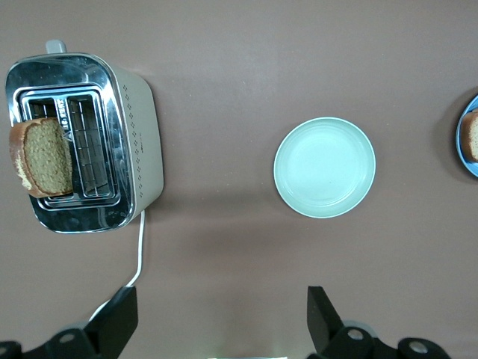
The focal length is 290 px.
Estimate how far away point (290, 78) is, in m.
0.55
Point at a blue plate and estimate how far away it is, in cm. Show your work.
Position in the image: (324, 164)
Opposite edges: (274, 167), (375, 167)
Apparent size = 375 − 274 = 101 px
Physical size ≈ 19.7 cm
Depth = focal length × physical size / apparent size = 290 × 19.7 / 101 = 56.6 cm
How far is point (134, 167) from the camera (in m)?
0.42
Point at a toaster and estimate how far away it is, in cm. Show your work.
Position in the image: (101, 104)
Opposite edges: (71, 53), (104, 230)
Apparent size = √((104 − 71)² + (230 − 53)²) = 180 px
Physical size ≈ 24.5 cm
Depth = focal length × physical size / apparent size = 290 × 24.5 / 180 = 39.5 cm
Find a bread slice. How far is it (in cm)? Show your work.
Position in the image: (40, 156)
Opposite edges: (35, 120), (46, 196)
Apparent size = √((46 − 35)² + (196 − 120)²) = 77 px
Physical size ≈ 10.0 cm
Depth = focal length × physical size / apparent size = 290 × 10.0 / 77 = 37.7 cm
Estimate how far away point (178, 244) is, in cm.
61.9
